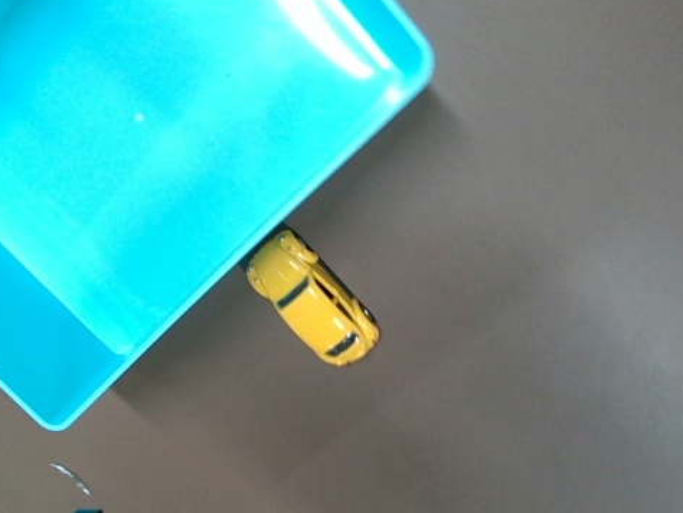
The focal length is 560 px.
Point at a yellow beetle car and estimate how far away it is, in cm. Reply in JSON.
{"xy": [287, 271], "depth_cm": 38.4}
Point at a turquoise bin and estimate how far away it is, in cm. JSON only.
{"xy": [68, 152], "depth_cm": 39.9}
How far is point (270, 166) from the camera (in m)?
0.385
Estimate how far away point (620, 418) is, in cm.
41.1
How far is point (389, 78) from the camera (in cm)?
35.7
